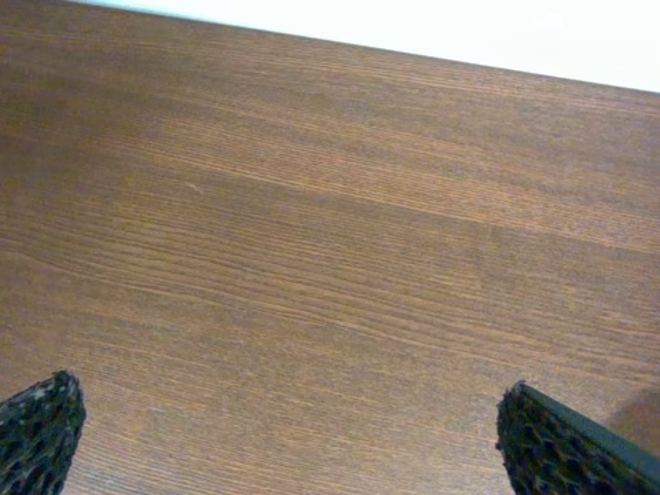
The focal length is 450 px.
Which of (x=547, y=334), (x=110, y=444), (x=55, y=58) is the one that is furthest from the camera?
(x=55, y=58)

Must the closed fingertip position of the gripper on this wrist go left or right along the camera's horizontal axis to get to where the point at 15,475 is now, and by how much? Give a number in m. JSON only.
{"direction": "left", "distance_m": 0.046}

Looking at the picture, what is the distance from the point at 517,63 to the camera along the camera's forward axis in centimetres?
40.5

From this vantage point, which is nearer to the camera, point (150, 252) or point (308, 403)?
point (308, 403)

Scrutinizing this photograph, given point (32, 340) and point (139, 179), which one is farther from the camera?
point (139, 179)

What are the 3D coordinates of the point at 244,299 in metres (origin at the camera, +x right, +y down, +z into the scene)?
(-0.065, 0.039, 0.335)

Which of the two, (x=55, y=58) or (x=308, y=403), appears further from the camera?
(x=55, y=58)

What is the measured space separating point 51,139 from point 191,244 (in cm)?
16.2

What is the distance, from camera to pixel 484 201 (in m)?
0.37

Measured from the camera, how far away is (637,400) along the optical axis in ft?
1.07

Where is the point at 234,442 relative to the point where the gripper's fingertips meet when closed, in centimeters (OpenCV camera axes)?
(-5.9, 10.1, 21.0)

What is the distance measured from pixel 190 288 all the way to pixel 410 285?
168 mm

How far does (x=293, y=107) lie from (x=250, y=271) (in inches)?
5.90

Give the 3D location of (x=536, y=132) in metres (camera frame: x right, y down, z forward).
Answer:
(0.174, -0.097, 0.389)

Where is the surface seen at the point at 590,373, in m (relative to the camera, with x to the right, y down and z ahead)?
(0.186, 0.090, 0.330)

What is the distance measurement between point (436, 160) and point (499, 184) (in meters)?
0.05

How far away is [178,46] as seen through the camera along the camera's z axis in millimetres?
402

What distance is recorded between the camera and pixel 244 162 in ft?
1.21

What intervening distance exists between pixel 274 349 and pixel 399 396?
9.5 cm

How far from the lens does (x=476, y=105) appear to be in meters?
0.40

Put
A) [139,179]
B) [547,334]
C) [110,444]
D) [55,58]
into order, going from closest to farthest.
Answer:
[110,444], [547,334], [139,179], [55,58]

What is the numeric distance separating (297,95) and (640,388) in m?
0.35

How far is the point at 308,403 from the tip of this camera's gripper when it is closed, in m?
0.23

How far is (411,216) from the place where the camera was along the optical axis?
1.184 feet

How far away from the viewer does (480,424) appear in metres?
0.32

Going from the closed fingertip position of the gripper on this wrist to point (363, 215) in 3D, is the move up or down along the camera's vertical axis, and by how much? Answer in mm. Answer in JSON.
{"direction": "up", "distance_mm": 60}

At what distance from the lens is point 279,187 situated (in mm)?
364
